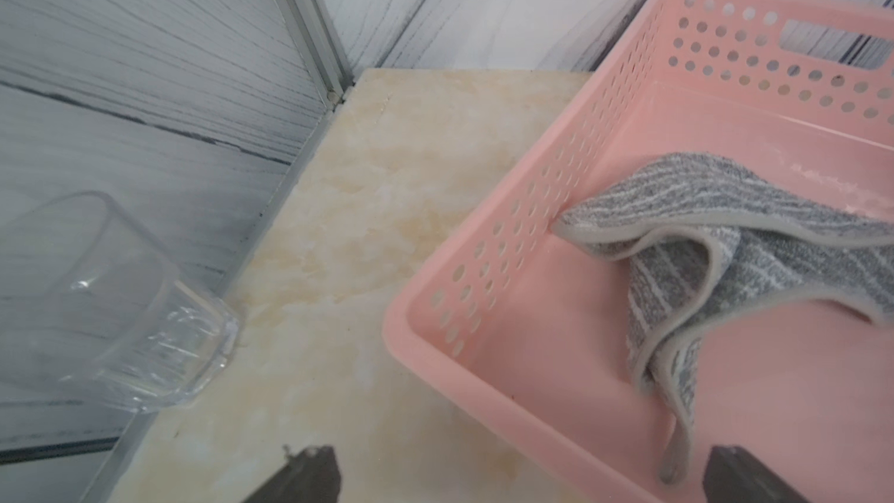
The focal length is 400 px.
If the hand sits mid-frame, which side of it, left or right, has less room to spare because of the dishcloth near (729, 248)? right
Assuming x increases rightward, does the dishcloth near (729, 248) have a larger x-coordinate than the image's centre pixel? yes
